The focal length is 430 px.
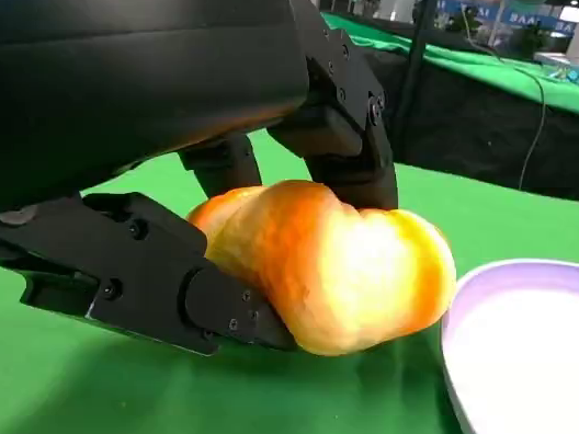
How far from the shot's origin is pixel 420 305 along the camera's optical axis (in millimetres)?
140

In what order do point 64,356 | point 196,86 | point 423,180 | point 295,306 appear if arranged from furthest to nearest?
1. point 423,180
2. point 64,356
3. point 295,306
4. point 196,86

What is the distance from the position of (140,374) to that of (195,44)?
0.435 feet

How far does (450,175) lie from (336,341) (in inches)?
14.50

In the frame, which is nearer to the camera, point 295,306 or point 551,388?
point 295,306

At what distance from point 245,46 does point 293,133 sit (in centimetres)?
4.9

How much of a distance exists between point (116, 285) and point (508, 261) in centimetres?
19.7

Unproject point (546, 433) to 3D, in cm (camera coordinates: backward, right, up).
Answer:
(-15.3, 9.6, -8.2)

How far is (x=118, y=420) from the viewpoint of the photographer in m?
0.143

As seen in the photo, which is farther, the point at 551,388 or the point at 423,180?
the point at 423,180

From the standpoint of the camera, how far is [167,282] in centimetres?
9.4

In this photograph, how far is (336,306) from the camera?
0.394ft

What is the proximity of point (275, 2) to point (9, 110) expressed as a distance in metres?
0.049

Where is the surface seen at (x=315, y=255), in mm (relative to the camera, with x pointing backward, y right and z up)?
(-119, 7, -11)

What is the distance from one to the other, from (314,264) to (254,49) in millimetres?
61

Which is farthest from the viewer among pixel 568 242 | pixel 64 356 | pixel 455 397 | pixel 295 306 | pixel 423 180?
pixel 423 180

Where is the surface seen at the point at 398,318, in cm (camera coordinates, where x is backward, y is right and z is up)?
(-13.5, 3.5, -3.2)

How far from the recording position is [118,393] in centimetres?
15.2

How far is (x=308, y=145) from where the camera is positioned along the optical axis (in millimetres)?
128

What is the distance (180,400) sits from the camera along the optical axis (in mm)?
152

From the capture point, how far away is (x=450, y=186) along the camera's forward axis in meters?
0.419

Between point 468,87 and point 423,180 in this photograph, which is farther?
point 468,87

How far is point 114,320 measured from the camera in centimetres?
8.4
